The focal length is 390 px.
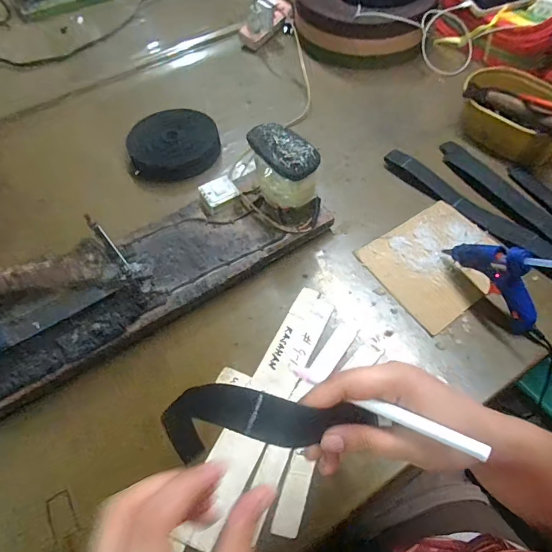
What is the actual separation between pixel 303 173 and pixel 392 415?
33.9 cm

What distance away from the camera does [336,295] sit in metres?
0.519

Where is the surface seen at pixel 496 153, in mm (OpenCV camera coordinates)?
(360, -193, 638)

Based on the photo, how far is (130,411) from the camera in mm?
454

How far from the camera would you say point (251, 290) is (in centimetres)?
52.3

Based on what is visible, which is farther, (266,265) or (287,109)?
(287,109)

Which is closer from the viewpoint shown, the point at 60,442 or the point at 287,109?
the point at 60,442

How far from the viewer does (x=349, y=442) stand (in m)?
0.224

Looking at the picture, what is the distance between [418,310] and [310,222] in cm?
18.9

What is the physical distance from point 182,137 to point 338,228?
0.295 metres

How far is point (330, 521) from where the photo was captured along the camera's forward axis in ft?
1.218

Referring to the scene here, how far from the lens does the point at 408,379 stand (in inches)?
8.66

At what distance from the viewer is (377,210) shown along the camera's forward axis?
23.81 inches

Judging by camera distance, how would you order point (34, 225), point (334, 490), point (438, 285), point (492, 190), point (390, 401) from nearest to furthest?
point (390, 401)
point (334, 490)
point (438, 285)
point (492, 190)
point (34, 225)

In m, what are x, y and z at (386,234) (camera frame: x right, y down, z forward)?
(0.163, -0.056, 0.568)

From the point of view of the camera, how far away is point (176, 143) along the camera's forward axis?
2.239ft

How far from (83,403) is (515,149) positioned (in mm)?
699

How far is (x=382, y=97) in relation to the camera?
2.565 ft

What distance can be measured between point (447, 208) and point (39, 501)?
0.628 m

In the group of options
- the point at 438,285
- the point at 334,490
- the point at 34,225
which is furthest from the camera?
the point at 34,225

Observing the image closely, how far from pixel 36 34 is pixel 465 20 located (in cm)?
88.4

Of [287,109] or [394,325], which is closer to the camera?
[394,325]

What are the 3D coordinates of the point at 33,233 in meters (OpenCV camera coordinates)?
(-0.381, -0.060, 0.683)
